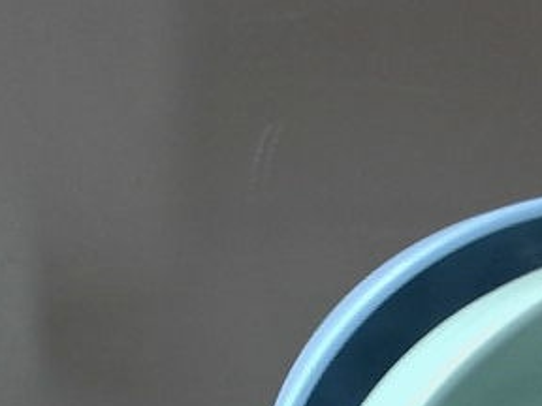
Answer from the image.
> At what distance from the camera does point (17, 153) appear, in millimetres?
201 mm.
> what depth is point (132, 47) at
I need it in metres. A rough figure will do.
0.20 m.
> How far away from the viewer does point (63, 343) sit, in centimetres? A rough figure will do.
21 cm.
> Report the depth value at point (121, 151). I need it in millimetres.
205 mm.
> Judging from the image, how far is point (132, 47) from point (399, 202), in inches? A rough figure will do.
3 in.
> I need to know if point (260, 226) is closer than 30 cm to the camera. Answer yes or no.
Yes.
